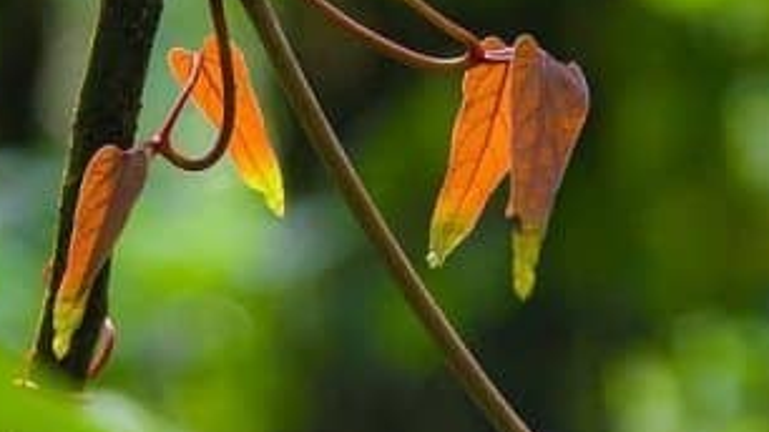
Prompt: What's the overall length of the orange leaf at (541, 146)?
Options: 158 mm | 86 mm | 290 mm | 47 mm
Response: 47 mm

